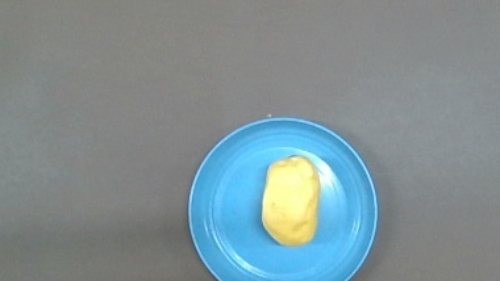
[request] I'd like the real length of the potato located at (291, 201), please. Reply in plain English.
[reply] It comes to about 9.0cm.
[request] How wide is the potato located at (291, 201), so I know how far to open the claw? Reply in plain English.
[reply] Approximately 5.6cm.
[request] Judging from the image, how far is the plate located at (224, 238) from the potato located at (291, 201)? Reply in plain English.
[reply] Looks like 9.8cm.
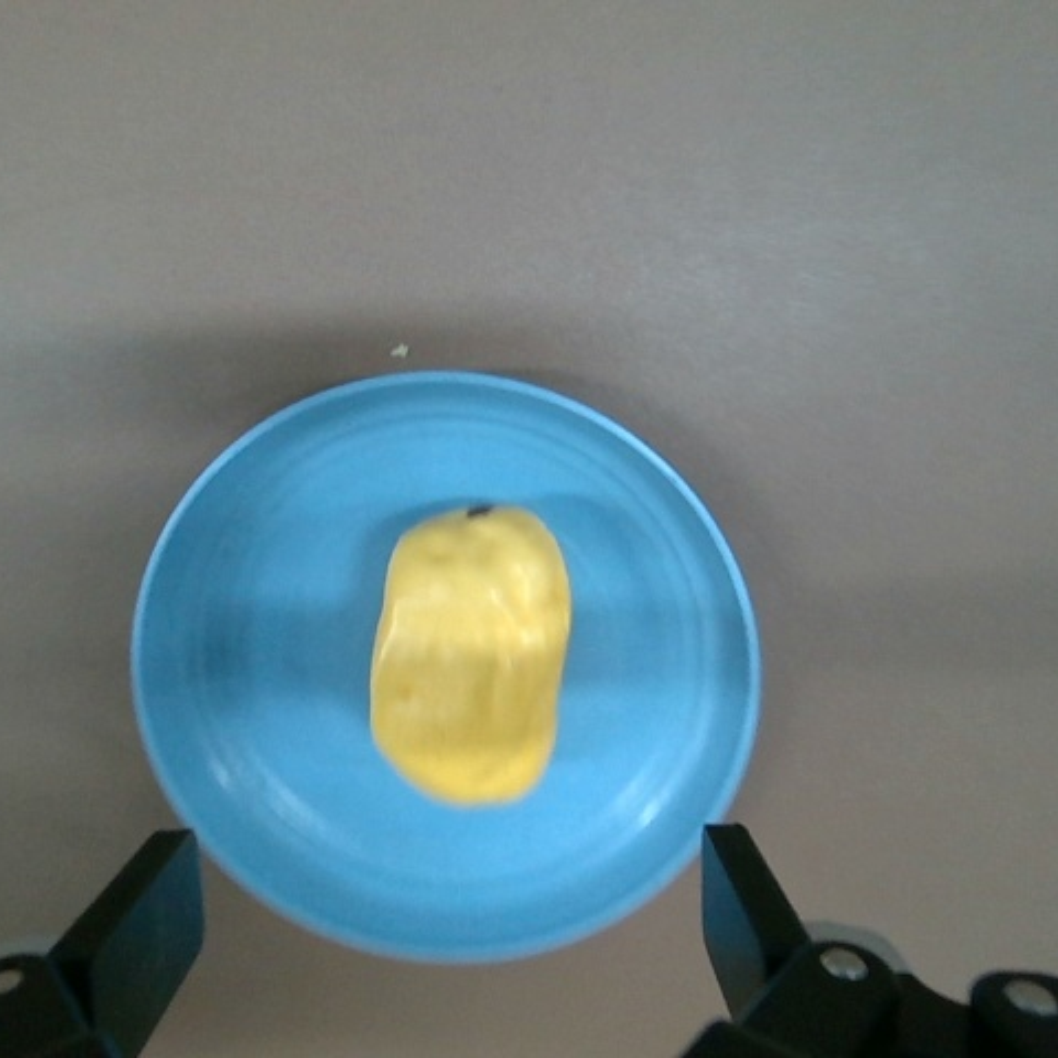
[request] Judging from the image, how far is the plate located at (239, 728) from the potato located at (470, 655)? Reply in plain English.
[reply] Looks like 10.1cm.
